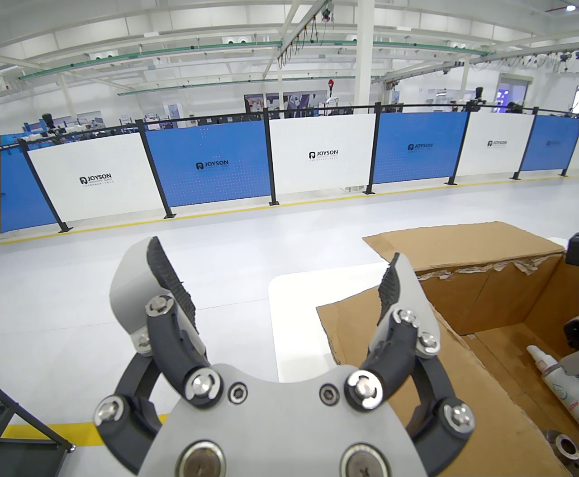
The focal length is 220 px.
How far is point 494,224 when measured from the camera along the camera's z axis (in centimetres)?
41.1

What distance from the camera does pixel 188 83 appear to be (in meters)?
7.727

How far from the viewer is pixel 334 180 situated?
115.72 inches

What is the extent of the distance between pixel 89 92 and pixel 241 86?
18.225ft

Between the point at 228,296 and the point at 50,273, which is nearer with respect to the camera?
the point at 228,296

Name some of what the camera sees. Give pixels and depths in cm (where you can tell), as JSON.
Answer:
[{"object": "box", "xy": [457, 245], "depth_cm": 35.0}, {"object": "bottle", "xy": [554, 381]}]

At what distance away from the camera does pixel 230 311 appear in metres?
1.368

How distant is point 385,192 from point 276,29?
7335 millimetres

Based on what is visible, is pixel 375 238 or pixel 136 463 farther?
pixel 375 238

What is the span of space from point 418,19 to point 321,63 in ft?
11.379

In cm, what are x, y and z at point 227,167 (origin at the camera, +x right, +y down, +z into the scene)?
(-66.7, -94.2, 266.4)

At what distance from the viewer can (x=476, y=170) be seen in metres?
3.226

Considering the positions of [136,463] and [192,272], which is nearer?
[136,463]

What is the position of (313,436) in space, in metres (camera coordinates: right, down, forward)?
(0.011, 0.069, 0.073)

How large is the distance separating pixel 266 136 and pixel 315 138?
2.026 ft

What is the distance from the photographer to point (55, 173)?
7.804ft

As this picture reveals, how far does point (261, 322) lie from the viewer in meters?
1.281

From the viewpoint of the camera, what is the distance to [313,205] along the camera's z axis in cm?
280.7
